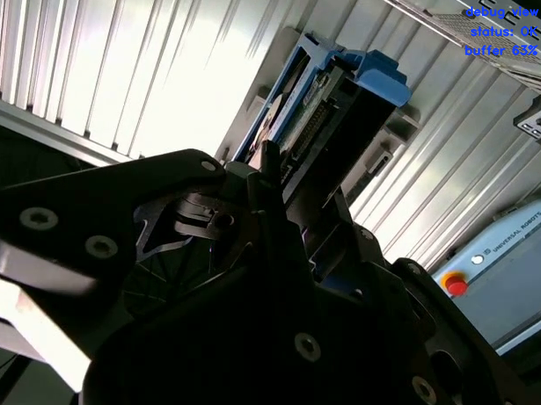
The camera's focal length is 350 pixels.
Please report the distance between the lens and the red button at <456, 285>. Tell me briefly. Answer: I'd say 20.5 inches.
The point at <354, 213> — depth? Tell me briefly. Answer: Maybe 20.7 inches.
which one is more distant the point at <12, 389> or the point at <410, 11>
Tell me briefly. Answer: The point at <12, 389> is the more distant one.
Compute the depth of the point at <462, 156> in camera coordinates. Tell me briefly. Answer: Depth: 18.8 inches.
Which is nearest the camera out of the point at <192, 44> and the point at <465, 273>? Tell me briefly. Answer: The nearer one is the point at <192, 44>.
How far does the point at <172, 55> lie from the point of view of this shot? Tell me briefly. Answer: 16.7 inches.
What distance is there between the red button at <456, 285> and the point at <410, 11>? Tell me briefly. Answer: About 15.2 inches, straight-line.
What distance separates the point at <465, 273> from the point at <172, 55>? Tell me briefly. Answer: My estimate is 20.5 inches.
